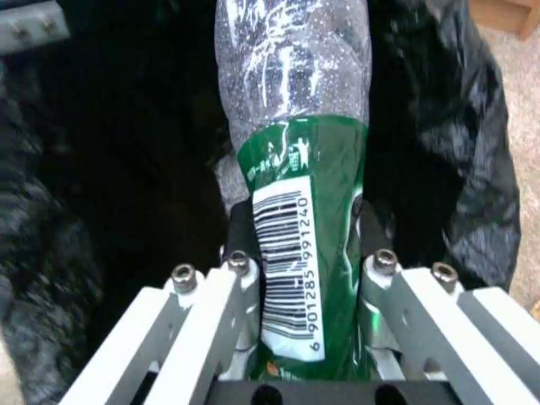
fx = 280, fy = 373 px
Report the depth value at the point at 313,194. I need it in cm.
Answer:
~8.5 centimeters.
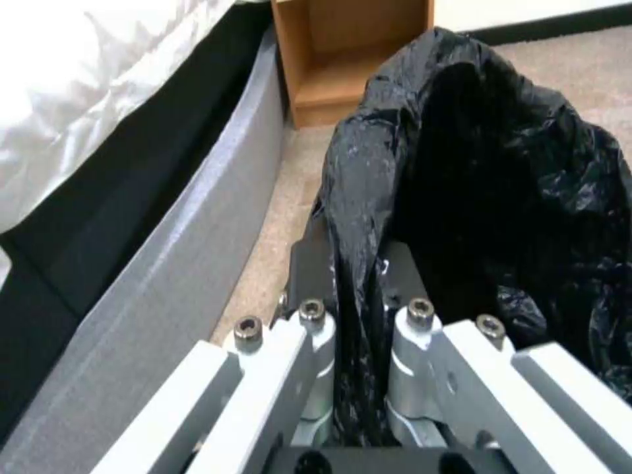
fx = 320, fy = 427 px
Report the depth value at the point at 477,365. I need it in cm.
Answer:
~6.9 centimeters.
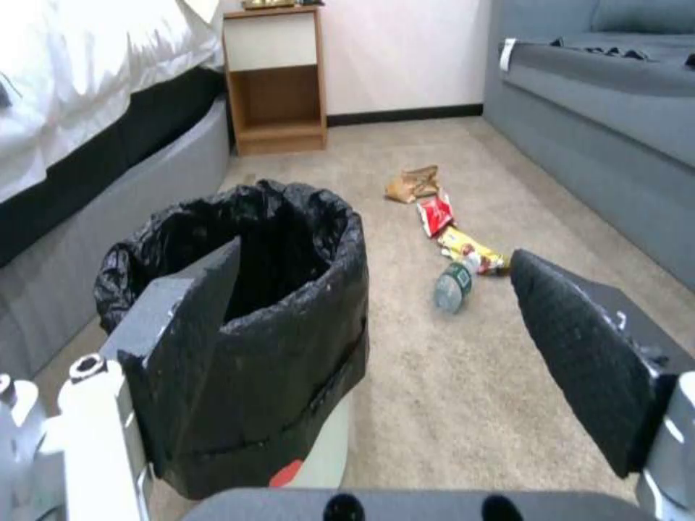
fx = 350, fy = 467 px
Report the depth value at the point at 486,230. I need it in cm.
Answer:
~96.5 centimeters.
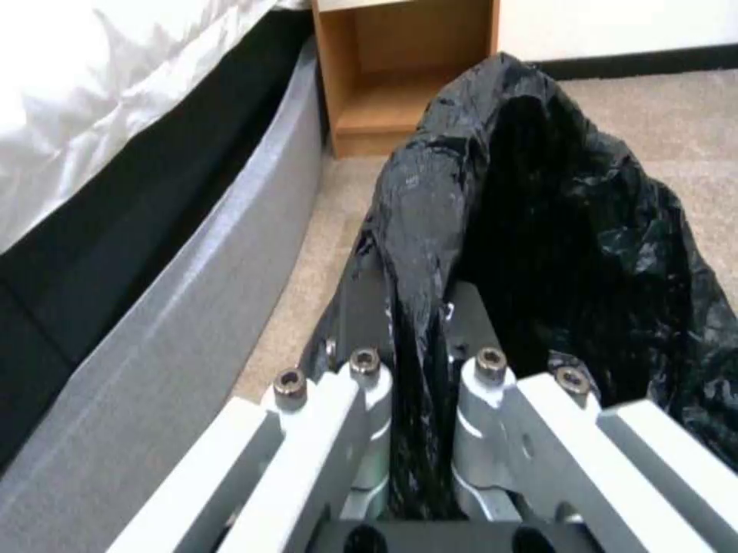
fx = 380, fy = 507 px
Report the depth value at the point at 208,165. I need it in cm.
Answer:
~57.2 centimeters.
